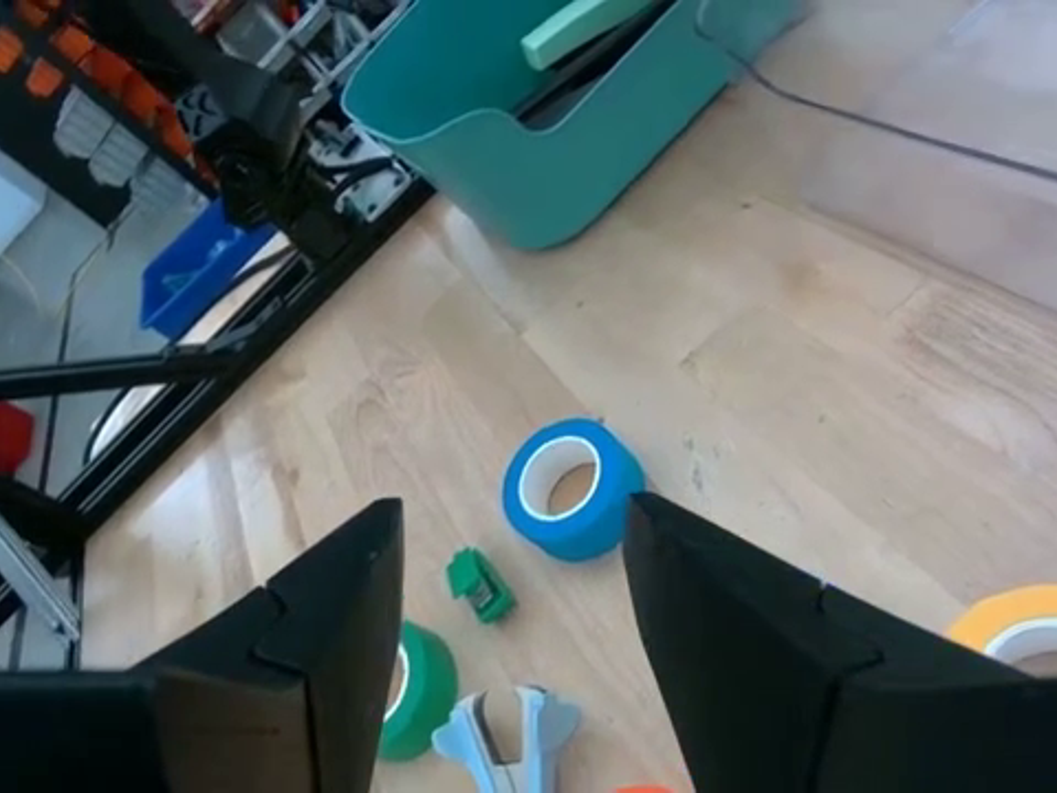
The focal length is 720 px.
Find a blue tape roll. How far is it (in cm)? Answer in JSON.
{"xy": [580, 531], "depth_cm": 30.8}
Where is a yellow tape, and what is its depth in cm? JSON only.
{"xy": [1053, 617], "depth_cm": 19.7}
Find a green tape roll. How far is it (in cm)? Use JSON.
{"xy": [419, 712], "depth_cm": 31.3}
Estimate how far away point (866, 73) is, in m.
0.37
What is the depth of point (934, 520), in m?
0.25
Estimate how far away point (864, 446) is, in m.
0.28
